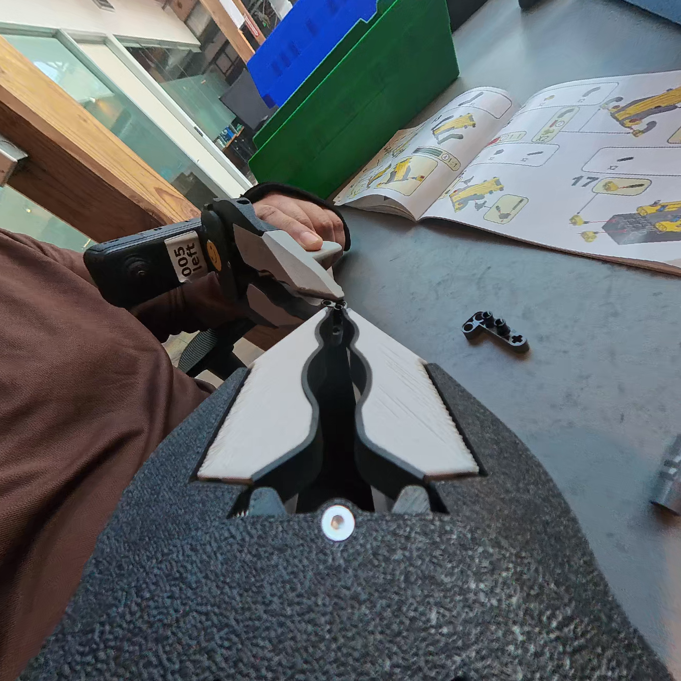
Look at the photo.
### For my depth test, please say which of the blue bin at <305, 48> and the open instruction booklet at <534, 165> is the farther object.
the blue bin

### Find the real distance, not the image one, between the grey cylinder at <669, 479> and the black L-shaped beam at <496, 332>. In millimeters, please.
77 millimeters

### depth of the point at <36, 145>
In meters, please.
0.55 meters

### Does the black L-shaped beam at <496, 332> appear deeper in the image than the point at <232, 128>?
no

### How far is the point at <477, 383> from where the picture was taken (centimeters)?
14 centimeters

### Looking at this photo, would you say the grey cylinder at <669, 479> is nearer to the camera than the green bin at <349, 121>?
yes

